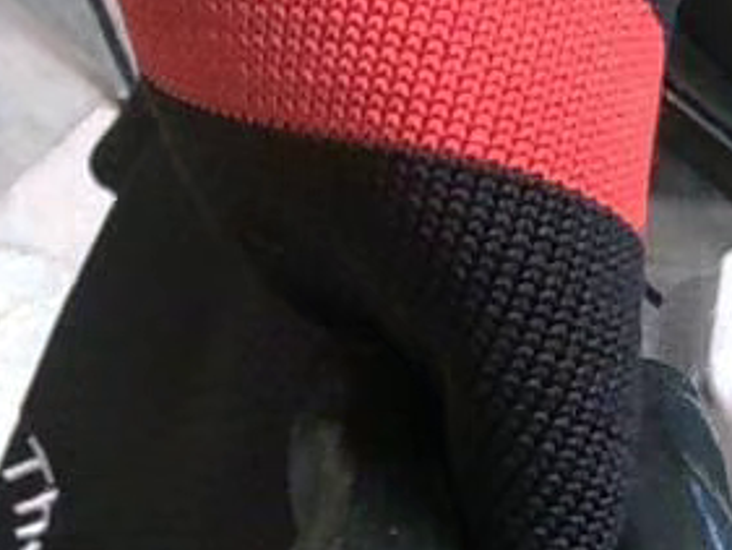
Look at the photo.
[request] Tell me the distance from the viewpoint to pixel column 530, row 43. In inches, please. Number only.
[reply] 2.5
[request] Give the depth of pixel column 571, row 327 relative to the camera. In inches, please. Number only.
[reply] 2.4
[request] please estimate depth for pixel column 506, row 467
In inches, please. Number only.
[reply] 2.4
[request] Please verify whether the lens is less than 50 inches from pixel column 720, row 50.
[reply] yes
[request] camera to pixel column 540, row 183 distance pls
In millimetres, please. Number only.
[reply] 63
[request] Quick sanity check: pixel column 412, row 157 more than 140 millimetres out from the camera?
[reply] no
